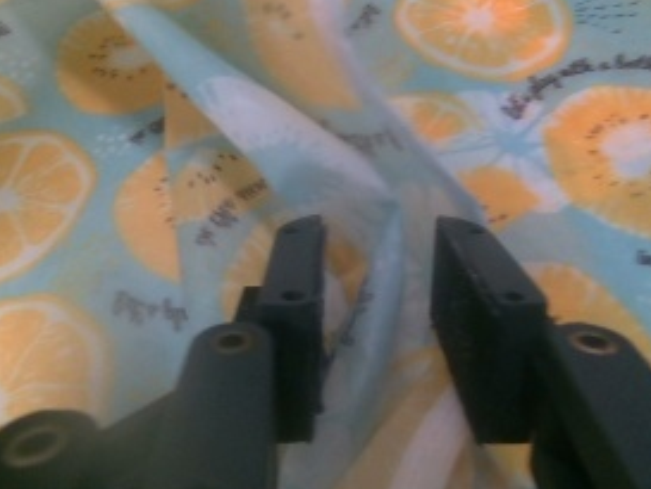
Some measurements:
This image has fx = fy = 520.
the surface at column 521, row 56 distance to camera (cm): 14.6
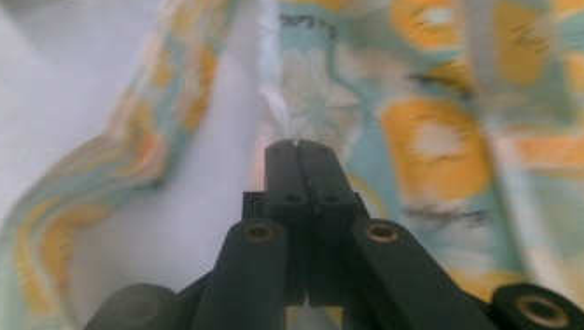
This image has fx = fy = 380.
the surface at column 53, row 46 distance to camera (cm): 19.4
